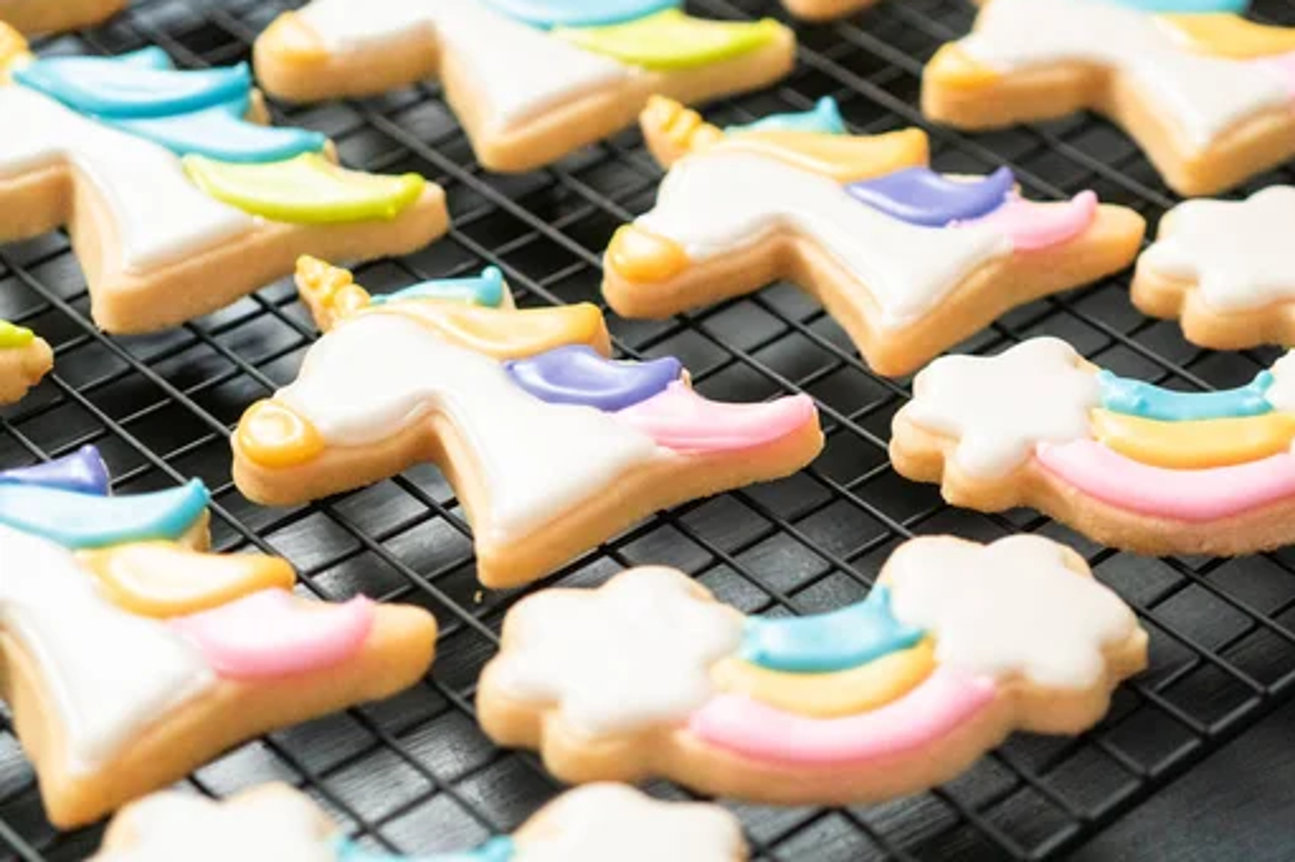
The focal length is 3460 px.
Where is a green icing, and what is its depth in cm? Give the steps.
Position in the image: (305, 191)
Endpoints: (186, 173), (416, 199)
Size in pixels = √((416 − 186)² + (199 − 173)²) = 231 px
True size ≈ 3.8 cm
Distance from the camera = focal length × true size ÷ size in pixels = 3460 × 3.8 ÷ 231 = 56.9 cm
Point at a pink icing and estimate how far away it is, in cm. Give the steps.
Position in the image: (850, 731)
Endpoints: (693, 733), (997, 693)
Size in pixels = √((997 − 693)² + (733 − 693)²) = 307 px
True size ≈ 4.2 cm
Distance from the camera = focal length × true size ÷ size in pixels = 3460 × 4.2 ÷ 307 = 47.3 cm
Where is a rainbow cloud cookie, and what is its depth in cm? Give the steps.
Position in the image: (812, 673)
Endpoints: (482, 703), (1141, 642)
Size in pixels = √((1141 − 482)² + (703 − 642)²) = 662 px
True size ≈ 9.2 cm
Distance from the camera = focal length × true size ÷ size in pixels = 3460 × 9.2 ÷ 662 = 48.1 cm
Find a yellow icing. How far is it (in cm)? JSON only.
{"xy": [1197, 439], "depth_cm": 51.7}
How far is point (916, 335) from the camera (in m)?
0.547
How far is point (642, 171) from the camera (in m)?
0.608
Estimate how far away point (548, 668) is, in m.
0.478
